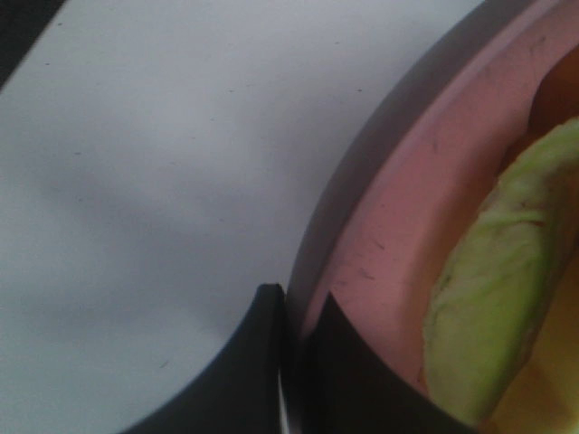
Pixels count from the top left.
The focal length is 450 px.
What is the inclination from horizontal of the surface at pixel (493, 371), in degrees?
21
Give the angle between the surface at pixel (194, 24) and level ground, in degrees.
0
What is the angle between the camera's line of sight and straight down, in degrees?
30
